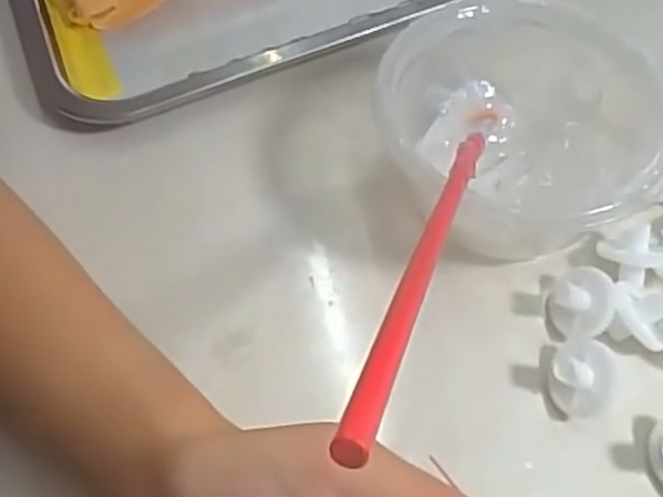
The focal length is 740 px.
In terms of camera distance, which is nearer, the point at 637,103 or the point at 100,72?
the point at 637,103

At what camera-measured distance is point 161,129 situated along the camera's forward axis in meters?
0.359

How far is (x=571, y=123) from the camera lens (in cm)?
32.9

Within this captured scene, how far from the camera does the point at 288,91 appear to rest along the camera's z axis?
0.368 meters

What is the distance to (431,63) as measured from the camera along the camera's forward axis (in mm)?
322

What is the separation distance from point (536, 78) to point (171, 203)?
0.177 m

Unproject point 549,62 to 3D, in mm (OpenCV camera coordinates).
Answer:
(97, -83, 328)

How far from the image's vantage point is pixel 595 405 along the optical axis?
28.4cm

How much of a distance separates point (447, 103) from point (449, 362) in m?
0.116

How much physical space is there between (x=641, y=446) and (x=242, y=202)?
186 millimetres

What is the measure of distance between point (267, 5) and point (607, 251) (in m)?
0.214

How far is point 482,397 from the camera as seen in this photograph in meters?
0.297

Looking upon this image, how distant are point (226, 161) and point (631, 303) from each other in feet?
0.602

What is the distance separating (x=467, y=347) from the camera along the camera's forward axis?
1.006 ft

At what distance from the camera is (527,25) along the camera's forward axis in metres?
0.318

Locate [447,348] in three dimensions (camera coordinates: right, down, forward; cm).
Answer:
(4.6, 3.9, 30.8)

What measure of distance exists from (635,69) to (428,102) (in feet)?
0.283

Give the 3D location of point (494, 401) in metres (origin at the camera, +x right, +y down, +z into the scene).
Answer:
(0.061, 0.057, 0.297)

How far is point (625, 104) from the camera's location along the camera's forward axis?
1.022 feet
